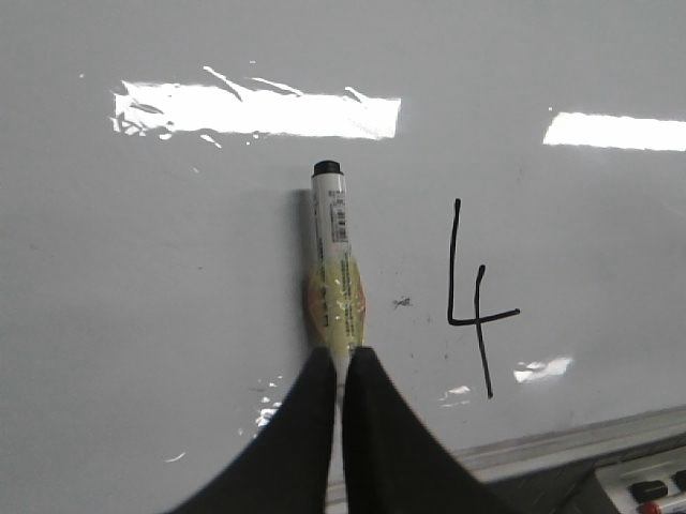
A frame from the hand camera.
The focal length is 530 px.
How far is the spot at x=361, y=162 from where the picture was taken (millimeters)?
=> 286
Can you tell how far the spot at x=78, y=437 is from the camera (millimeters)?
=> 218
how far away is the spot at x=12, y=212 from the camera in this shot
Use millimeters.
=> 220
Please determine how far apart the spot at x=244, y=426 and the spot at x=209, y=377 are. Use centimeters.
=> 2.8
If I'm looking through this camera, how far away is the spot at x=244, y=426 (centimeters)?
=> 24.3
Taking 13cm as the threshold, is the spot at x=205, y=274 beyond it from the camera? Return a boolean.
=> True
